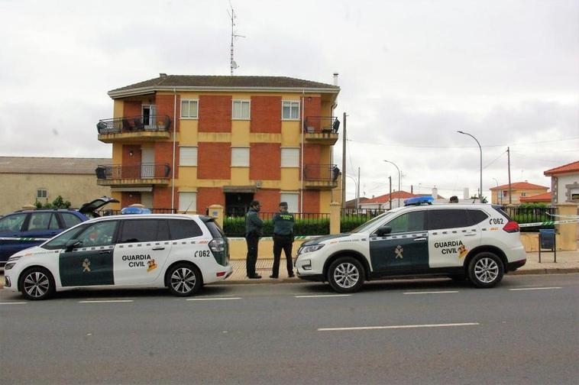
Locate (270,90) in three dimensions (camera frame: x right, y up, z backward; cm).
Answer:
(-121, 661, -3400)

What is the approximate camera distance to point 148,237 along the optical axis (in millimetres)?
10414

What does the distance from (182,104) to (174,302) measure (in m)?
26.6

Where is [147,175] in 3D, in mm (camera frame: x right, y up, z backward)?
(-9374, 1137, -34719)

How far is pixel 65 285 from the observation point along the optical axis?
33.4ft

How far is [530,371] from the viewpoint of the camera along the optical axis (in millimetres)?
5141

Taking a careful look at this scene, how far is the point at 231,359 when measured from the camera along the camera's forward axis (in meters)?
5.66

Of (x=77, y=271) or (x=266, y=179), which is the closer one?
(x=77, y=271)

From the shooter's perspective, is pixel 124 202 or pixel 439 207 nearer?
pixel 439 207

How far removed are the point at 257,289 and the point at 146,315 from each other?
10.8 ft

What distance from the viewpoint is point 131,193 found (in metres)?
36.0

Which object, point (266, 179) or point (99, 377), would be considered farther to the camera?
point (266, 179)

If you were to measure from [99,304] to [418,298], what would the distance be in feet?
19.0

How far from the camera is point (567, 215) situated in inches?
675

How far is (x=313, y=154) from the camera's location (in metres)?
34.3

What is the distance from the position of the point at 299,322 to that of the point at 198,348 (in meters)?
1.83

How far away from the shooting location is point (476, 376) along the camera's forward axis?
5.01 metres

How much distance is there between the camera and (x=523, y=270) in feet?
42.1

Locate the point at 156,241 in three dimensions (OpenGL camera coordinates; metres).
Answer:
(-2.63, -0.97, -10.34)

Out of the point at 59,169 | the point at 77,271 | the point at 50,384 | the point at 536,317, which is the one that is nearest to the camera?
the point at 50,384

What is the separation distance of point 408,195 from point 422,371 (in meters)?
68.1

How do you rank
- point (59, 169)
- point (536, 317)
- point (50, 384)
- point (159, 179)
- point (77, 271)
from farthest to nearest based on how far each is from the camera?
point (59, 169)
point (159, 179)
point (77, 271)
point (536, 317)
point (50, 384)

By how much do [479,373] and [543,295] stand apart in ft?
17.2
